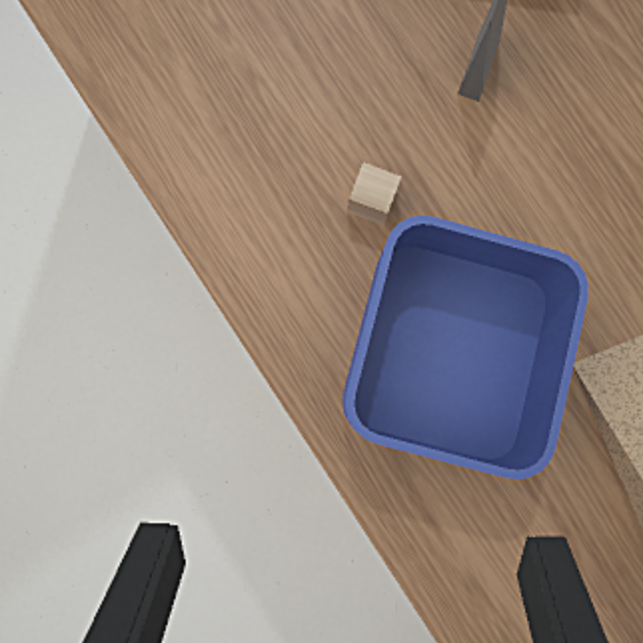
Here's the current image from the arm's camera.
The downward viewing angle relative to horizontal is 83 deg.
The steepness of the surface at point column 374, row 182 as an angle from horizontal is 0 deg.
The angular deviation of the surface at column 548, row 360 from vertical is 0 deg.
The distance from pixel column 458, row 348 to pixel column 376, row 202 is 105 mm.
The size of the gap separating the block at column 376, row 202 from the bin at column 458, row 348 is 14 mm.
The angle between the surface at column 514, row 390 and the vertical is 89 deg.
